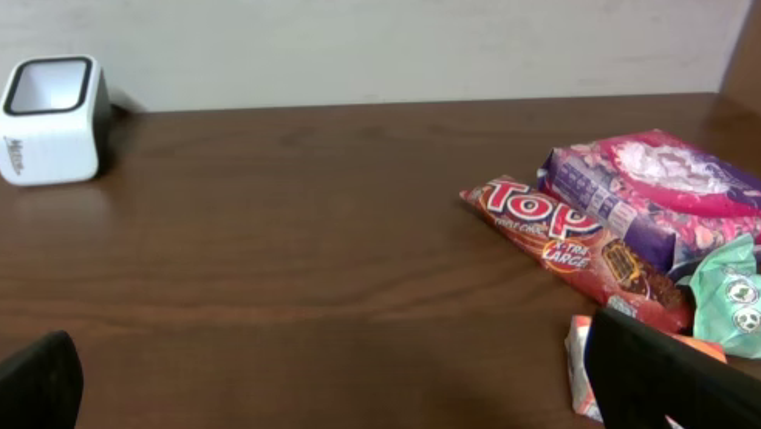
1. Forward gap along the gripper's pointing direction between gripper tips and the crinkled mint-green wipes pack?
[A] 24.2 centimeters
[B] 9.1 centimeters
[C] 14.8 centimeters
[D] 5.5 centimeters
C
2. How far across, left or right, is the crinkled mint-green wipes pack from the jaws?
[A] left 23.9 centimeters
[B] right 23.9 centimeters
B
